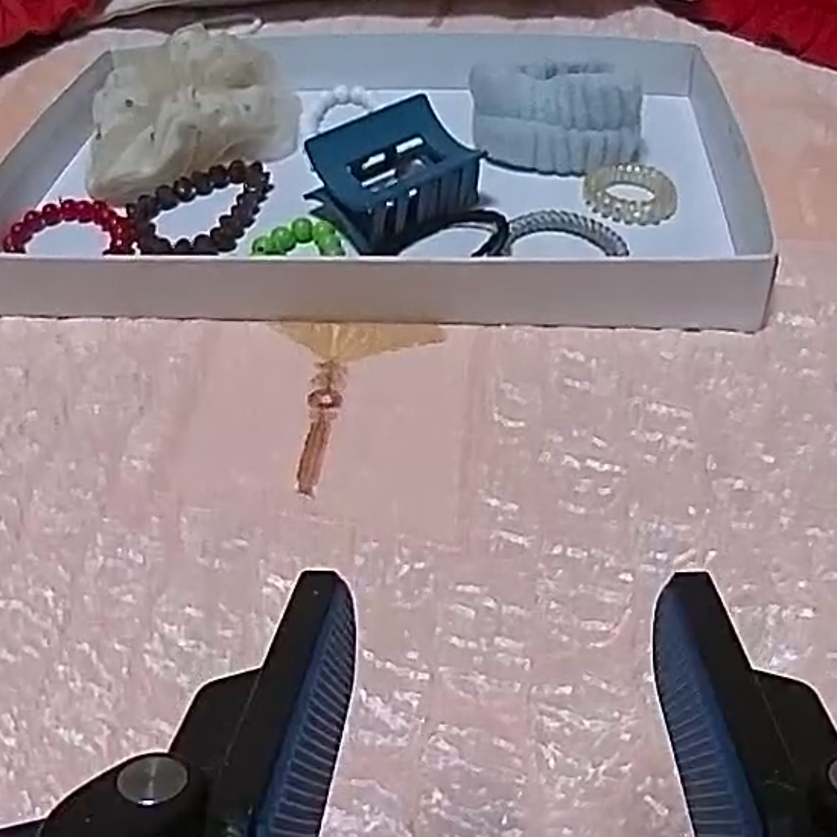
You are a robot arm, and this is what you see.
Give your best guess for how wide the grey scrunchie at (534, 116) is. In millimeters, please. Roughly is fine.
The true width of the grey scrunchie at (534, 116) is 52 mm.
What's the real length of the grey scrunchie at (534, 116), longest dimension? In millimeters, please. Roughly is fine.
The longest measurement of the grey scrunchie at (534, 116) is around 77 mm.
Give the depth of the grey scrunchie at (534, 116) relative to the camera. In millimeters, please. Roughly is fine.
The z-distance from the camera to the grey scrunchie at (534, 116) is 414 mm.
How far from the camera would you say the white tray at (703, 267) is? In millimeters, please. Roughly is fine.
Relative to the camera, the white tray at (703, 267) sits at a depth of 326 mm.
